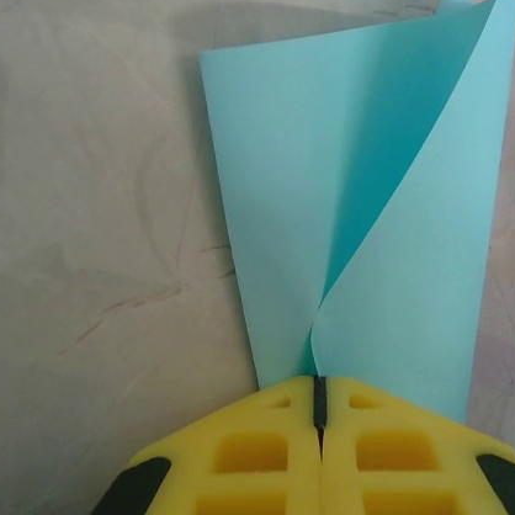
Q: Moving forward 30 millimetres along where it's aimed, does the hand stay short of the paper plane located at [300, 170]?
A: no
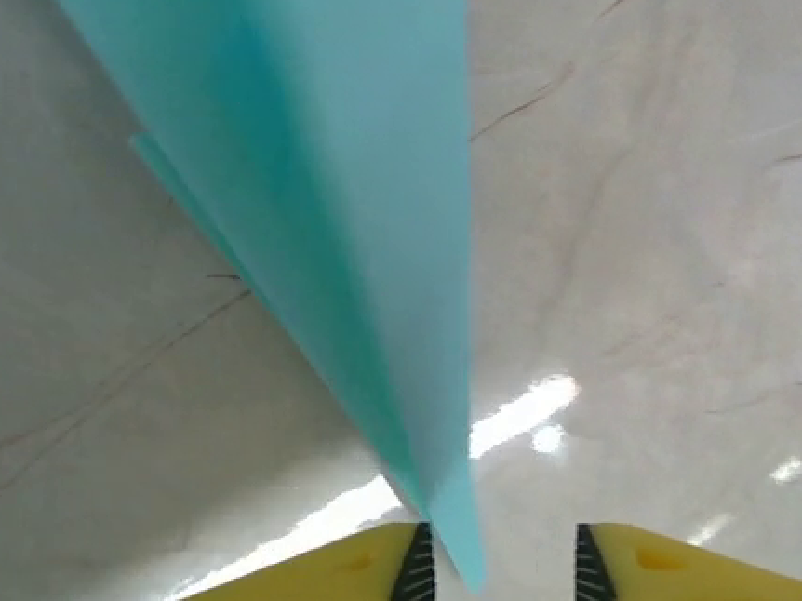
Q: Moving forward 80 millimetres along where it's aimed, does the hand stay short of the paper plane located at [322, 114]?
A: no
